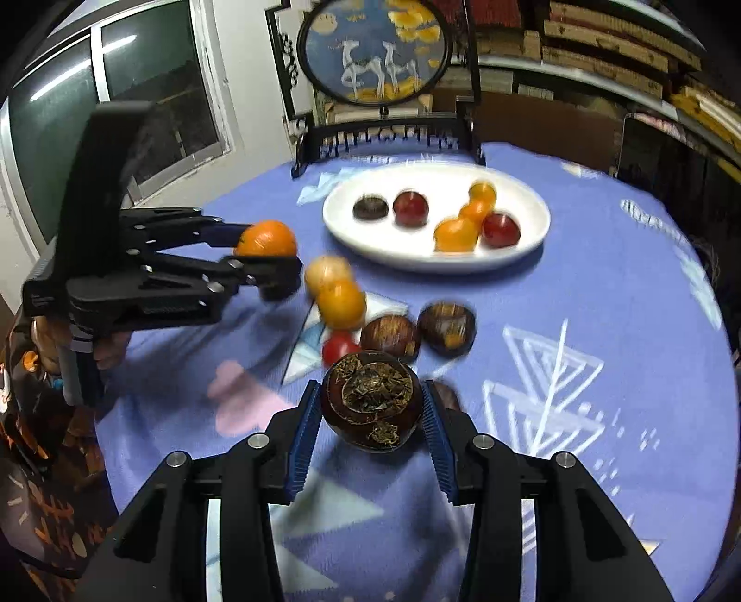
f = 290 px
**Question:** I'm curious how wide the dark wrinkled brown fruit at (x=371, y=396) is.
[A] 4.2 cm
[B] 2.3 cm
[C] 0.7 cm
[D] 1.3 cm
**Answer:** [A] 4.2 cm

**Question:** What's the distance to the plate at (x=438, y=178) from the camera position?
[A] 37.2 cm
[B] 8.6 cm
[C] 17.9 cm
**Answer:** [A] 37.2 cm

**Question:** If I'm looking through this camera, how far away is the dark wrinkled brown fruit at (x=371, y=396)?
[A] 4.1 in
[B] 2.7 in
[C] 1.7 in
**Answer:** [A] 4.1 in

